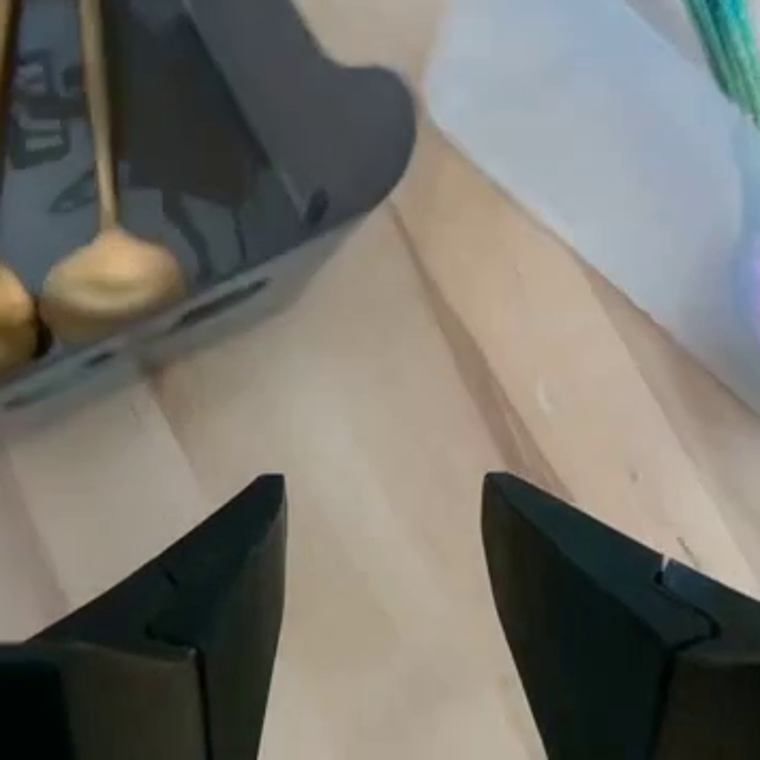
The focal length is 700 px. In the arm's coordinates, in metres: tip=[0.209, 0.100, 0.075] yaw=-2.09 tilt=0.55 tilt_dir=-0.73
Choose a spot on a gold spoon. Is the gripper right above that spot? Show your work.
Gold spoon: at (116, 277)
Going straight down, the gripper lands at: (328, 502)
Gap right in the picture ≈ -0.057 m
Gap up in the picture ≈ 0.057 m
Picture right, in the arm's axes = (cos(yaw), sin(yaw)) = (cos(-2.09), sin(-2.09)) = (-0.496, -0.868)
Picture up, in the arm's axes = (-sin(yaw), cos(yaw)) = (0.868, -0.496)
Move = gap right * picture right + gap up * picture up = -0.057 * (-0.496, -0.868) + 0.057 * (0.868, -0.496) = (0.078, 0.021) m
Goal = tip + move = (0.209, 0.100) + (0.078, 0.021) = (0.287, 0.121) m
Distance to move = sqrt(0.078^2 + 0.021^2) = 0.081 m
Lined up (within 0.02 m)? 0.081 >= 0.02, so no
